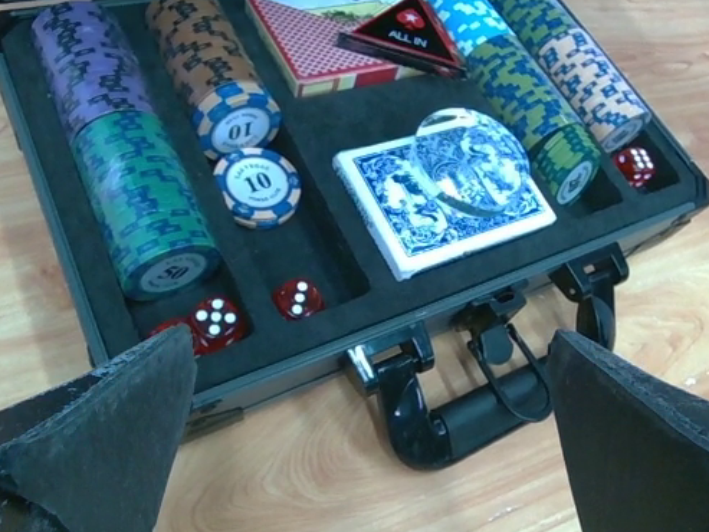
Input: What's the z-distance of the spot at (312, 302) from the camera, in metres?
Output: 0.254
Input: what depth is the spot at (616, 145) at
Report lengths in metres.
Output: 0.351
Input: If I'm looking through this camera, how far away is the spot at (561, 308), in metres?
Output: 0.342
Input: Work out whether the spot at (591, 337) or the spot at (537, 20) is the more distant one.
Output: spot at (537, 20)
Input: Is the spot at (432, 9) further away from the camera than the spot at (324, 482)? Return a boolean.
Output: true
Input: Checking: how far is the spot at (616, 145) from the spot at (591, 337), in metres?
Output: 0.118
Input: Measure the spot at (432, 9) to the spot at (537, 20), straight line. Report lengths in metres.
Output: 0.069
